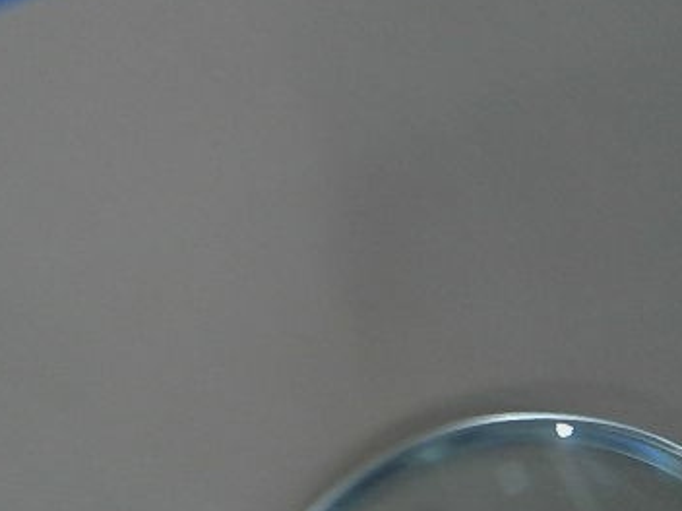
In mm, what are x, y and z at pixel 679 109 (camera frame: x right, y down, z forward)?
(97, -42, 270)

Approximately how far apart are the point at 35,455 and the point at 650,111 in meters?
0.203

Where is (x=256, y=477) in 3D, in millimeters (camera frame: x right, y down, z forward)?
(-24, 63, 253)

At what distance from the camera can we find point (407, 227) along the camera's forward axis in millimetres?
262

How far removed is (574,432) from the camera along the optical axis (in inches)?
10.05

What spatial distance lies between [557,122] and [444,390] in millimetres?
84

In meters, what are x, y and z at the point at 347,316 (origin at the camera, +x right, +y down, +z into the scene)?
(0.002, 0.018, 0.259)

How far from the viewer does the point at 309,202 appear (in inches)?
10.26

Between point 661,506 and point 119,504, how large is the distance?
150mm

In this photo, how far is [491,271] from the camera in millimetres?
263

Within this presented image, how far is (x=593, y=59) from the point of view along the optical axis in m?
0.270

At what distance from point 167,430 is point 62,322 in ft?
0.142

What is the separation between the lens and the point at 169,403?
0.830 ft

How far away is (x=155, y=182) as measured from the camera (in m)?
0.258

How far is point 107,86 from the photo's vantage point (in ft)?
0.851

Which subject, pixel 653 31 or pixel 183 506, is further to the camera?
pixel 653 31

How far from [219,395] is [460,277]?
77 millimetres

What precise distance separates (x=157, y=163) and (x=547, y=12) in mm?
122

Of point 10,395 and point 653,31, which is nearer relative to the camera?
point 10,395

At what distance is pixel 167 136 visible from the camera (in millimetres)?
259
